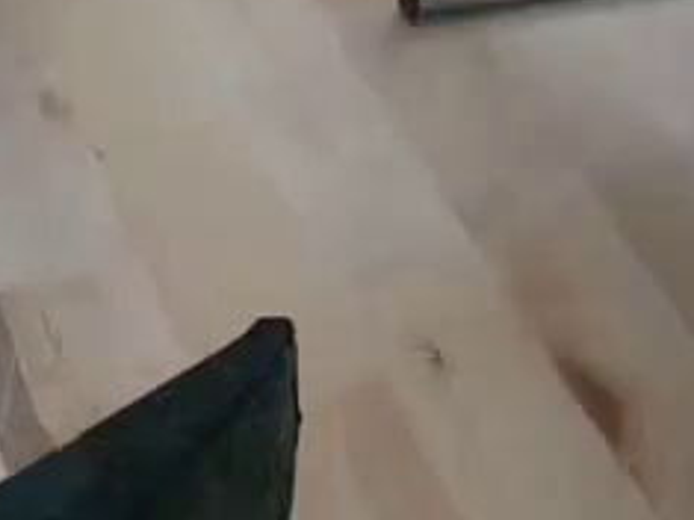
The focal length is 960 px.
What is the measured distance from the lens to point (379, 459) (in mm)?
234

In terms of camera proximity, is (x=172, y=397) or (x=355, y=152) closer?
(x=172, y=397)

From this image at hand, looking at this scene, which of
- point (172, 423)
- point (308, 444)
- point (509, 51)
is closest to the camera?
point (172, 423)

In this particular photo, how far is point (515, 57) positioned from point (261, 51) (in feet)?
0.29

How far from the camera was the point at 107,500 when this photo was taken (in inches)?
2.63

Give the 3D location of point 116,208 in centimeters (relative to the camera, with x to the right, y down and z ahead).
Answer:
(-6.1, -1.4, 26.6)

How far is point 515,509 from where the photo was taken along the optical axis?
0.23 metres

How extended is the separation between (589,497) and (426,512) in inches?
1.61

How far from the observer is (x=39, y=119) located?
281 millimetres

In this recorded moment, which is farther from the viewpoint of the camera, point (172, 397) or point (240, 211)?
point (240, 211)

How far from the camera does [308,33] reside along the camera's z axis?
317 mm

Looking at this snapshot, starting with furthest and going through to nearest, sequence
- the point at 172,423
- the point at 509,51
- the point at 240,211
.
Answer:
the point at 509,51 → the point at 240,211 → the point at 172,423

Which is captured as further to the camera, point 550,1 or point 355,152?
point 550,1

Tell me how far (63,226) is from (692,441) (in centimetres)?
17.5

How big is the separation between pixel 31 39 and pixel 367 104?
10.4 cm

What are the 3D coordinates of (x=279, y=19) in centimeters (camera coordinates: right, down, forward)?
(-2.2, -8.1, 32.0)

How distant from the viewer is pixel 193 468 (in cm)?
7.4

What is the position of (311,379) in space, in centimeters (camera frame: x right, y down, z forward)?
(-0.8, 2.9, 24.4)

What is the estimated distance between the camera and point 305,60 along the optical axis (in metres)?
0.31

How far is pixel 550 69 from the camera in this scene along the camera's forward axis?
1.064 feet

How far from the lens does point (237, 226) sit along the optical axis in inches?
10.55

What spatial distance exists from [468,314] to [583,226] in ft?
0.17
